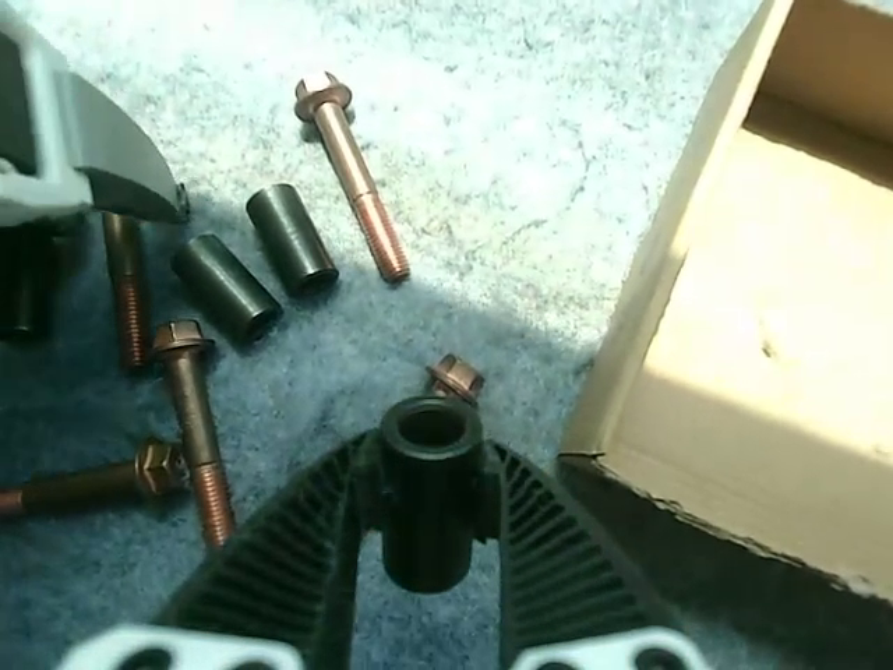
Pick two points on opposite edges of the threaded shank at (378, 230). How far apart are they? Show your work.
Real span ~ 3.2 cm
Opposite edges: (363, 194), (400, 281)
Apparent span = sqrt((400 - 363)**2 + (281 - 194)**2) = 95 px
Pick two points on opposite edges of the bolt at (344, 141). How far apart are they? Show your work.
Real span ~ 6.9 cm
Opposite edges: (309, 75), (407, 260)
Apparent span = sqrt((407 - 309)**2 + (260 - 75)**2) = 209 px
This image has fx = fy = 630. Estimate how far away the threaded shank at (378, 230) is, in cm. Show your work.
Depth = focal length * real span / apparent span = 630 * 3.2 / 95 = 21.2 cm
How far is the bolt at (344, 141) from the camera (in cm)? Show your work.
Depth = focal length * real span / apparent span = 630 * 6.9 / 209 = 20.8 cm
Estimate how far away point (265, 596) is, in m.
0.082
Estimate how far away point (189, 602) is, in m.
0.078
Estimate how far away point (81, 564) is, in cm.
19.3
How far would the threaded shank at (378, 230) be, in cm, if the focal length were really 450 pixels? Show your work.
Depth = focal length * real span / apparent span = 450 * 3.2 / 95 = 15.2 cm
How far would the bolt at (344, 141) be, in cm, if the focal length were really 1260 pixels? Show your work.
Depth = focal length * real span / apparent span = 1260 * 6.9 / 209 = 41.6 cm
